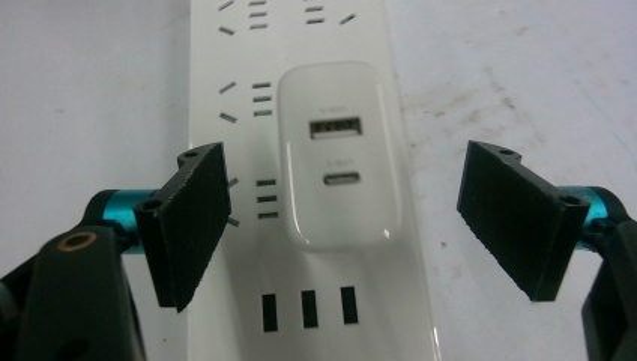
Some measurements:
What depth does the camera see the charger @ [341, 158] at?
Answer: Around 12.8 cm.
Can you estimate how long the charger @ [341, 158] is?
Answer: It's 7.7 cm long.
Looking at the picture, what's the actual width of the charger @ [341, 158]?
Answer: roughly 4.2 cm
